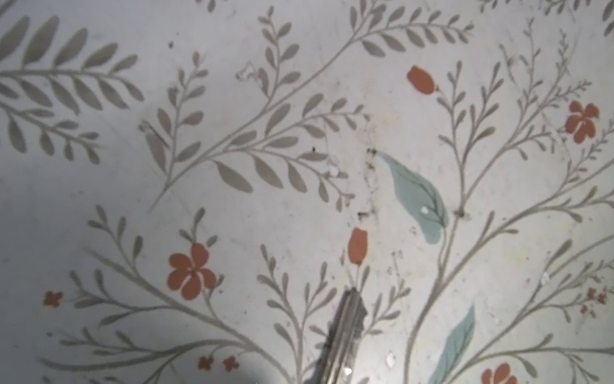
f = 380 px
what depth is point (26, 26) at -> 0.089 meters
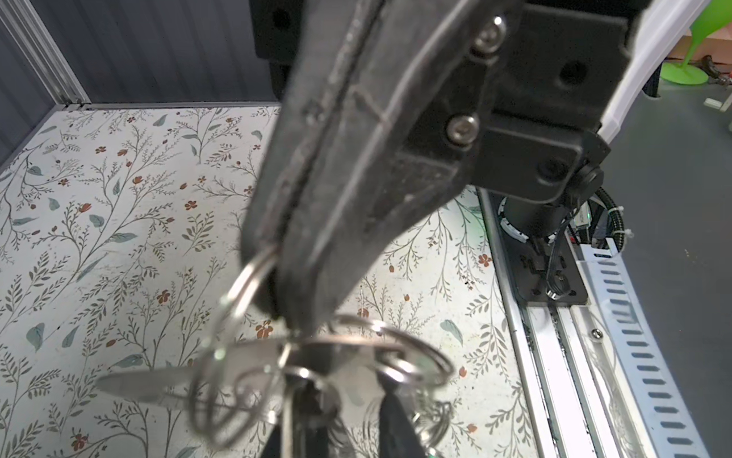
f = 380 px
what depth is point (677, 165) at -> 0.530 meters
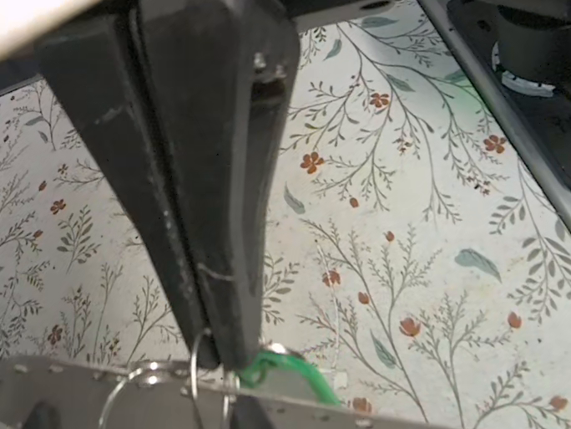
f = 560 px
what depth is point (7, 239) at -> 0.524 meters
